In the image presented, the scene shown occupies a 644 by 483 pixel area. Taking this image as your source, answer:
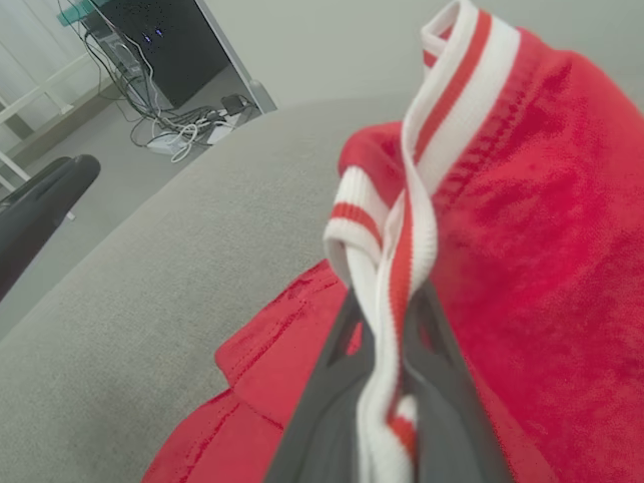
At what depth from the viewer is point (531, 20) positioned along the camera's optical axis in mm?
641

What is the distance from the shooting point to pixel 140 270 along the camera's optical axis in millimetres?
486

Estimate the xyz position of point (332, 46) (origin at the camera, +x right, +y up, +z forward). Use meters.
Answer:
(0.017, 0.371, 0.936)

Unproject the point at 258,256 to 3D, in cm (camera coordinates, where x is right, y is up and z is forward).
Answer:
(-4.8, -1.0, 37.7)

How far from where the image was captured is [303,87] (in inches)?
41.73

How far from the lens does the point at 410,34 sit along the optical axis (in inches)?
31.25

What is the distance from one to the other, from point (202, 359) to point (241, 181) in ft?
0.832

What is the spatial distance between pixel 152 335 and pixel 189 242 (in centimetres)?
11.7

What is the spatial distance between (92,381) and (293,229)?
182 mm

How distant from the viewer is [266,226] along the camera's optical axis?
408 millimetres

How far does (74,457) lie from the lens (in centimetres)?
32.2

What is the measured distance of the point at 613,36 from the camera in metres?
0.582

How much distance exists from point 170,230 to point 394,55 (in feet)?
1.750

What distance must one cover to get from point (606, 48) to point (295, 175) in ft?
1.496

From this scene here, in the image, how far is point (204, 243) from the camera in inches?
17.78

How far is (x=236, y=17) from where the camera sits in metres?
1.028

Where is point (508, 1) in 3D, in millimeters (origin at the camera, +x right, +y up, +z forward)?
(252, 329, 645)
